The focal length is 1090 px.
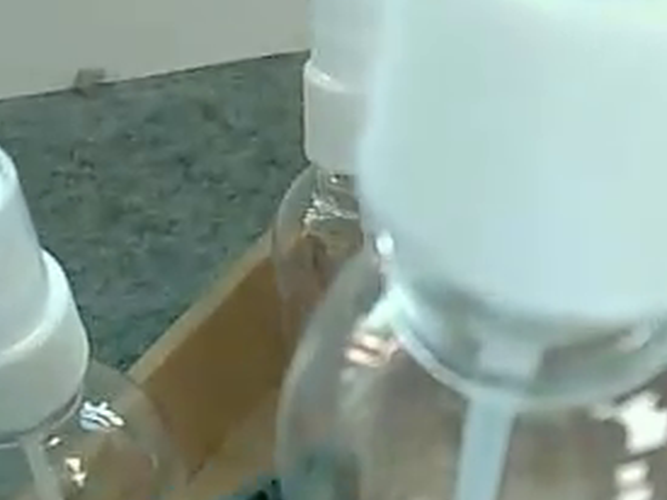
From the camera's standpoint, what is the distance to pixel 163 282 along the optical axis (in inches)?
13.44

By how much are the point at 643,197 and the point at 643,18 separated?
0.038 ft

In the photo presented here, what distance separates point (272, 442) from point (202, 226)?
3.76 inches

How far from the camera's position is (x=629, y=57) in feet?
0.187

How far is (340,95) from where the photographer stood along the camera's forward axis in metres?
0.191

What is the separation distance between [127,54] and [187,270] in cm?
12.0

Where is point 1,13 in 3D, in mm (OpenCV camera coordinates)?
(-117, -84, 411)

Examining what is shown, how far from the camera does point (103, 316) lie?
1.093ft

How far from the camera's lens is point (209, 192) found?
0.373 meters

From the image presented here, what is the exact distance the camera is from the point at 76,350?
0.529 ft

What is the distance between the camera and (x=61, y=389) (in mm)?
160

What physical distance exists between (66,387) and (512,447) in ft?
0.307

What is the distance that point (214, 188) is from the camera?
373mm

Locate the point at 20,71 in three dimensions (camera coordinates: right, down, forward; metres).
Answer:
(-0.115, -0.066, 0.426)

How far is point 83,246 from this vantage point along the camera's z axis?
1.178 ft

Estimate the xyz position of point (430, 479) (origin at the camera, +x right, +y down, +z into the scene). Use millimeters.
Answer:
(8, 18, 87)
